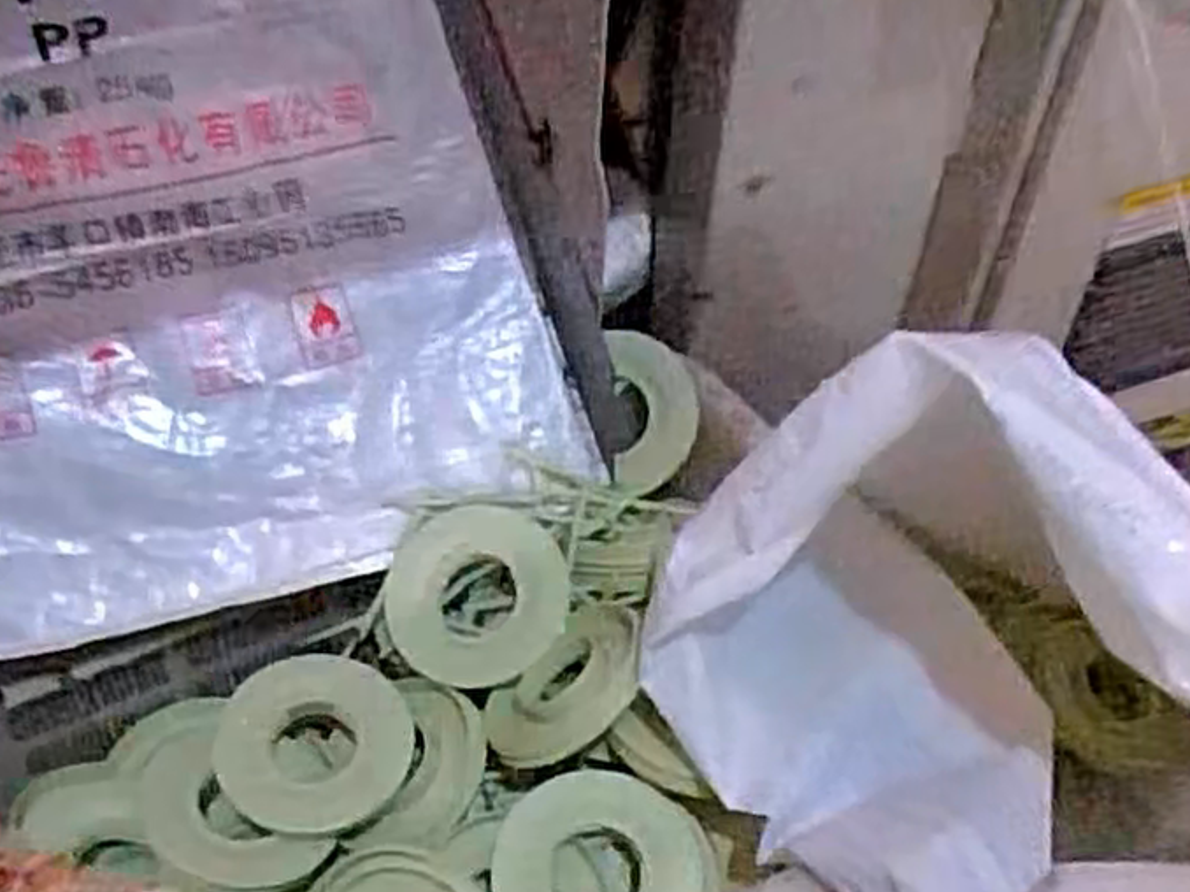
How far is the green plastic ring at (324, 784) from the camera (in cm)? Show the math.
Edges: (211, 746), (417, 745)
Physical size ≈ 13.8 cm
Size in the image = √((417 − 211)² + (746 − 745)²) = 206 px
Focal length ≈ 1260 px
Depth = focal length × physical size / size in the image = 1260 × 13.8 / 206 = 84.4 cm
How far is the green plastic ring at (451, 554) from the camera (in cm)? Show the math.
Edges: (379, 597), (571, 597)
Physical size ≈ 13.9 cm
Size in the image = 571 − 379 = 192 px
Depth = focal length × physical size / size in the image = 1260 × 13.9 / 192 = 91.2 cm
